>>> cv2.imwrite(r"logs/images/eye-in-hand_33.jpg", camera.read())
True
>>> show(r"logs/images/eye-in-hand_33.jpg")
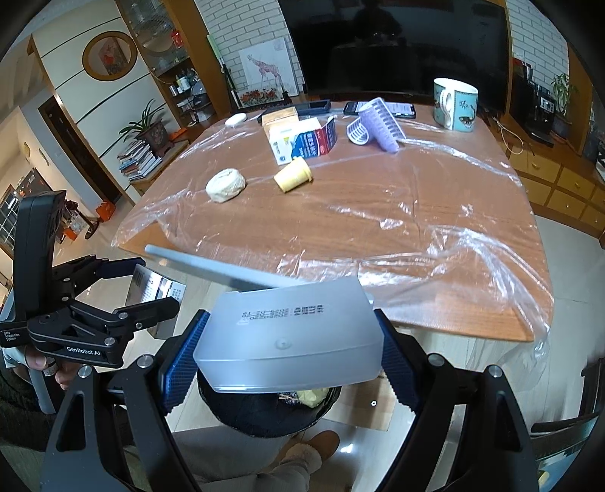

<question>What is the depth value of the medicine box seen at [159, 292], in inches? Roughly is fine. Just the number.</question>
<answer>7</answer>
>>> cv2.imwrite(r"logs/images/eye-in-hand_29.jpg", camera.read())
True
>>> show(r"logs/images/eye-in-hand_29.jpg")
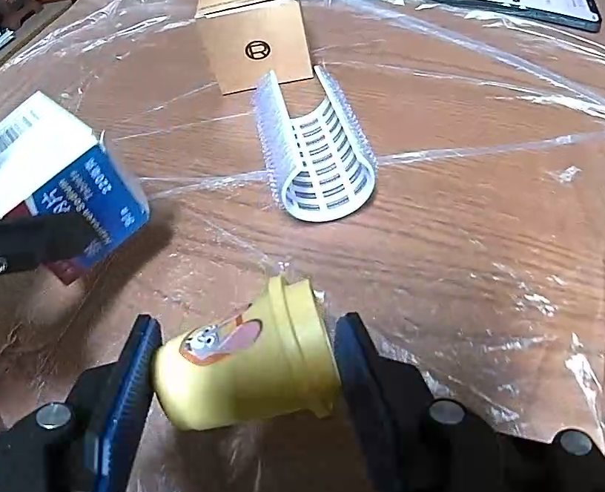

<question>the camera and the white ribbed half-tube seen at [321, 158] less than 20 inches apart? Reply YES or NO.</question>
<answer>YES.</answer>
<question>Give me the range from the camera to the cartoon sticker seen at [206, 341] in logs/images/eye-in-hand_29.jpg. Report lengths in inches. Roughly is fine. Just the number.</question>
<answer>4</answer>
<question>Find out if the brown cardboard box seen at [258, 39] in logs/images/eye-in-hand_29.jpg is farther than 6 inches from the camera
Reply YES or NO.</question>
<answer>YES.</answer>
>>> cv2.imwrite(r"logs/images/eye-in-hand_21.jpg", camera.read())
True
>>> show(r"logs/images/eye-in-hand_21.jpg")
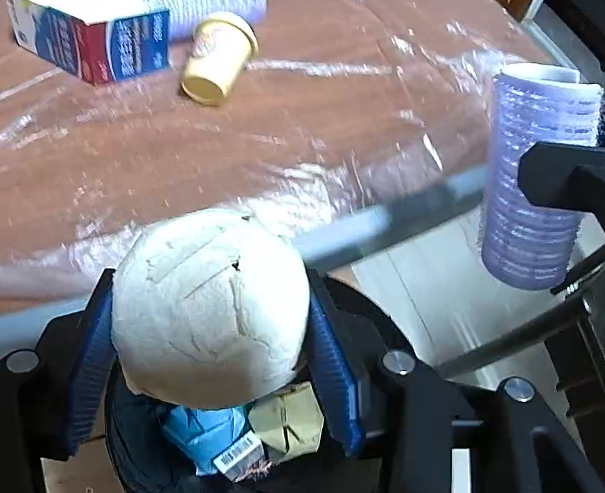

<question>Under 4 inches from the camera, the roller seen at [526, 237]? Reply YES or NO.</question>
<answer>NO.</answer>
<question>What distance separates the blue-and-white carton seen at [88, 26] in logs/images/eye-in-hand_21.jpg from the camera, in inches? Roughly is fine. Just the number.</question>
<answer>7</answer>
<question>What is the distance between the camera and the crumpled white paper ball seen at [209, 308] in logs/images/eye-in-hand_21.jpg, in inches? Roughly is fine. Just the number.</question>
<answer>4</answer>
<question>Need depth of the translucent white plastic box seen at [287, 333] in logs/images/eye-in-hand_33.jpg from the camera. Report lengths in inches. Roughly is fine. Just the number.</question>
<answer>4</answer>
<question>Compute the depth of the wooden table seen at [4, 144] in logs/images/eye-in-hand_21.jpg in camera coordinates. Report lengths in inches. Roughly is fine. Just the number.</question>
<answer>7</answer>
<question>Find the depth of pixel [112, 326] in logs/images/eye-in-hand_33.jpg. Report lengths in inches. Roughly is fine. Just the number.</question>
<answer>4</answer>
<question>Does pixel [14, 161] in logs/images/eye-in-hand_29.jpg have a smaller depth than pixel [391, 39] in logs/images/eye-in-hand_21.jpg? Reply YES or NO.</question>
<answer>YES.</answer>
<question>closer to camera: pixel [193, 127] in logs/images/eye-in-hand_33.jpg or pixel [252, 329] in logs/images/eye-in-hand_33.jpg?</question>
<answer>pixel [252, 329] in logs/images/eye-in-hand_33.jpg</answer>
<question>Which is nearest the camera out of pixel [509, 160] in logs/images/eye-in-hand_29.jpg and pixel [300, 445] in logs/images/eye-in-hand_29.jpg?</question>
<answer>pixel [300, 445] in logs/images/eye-in-hand_29.jpg</answer>
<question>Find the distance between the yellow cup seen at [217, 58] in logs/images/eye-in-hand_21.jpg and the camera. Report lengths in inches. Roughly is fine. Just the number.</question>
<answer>8</answer>
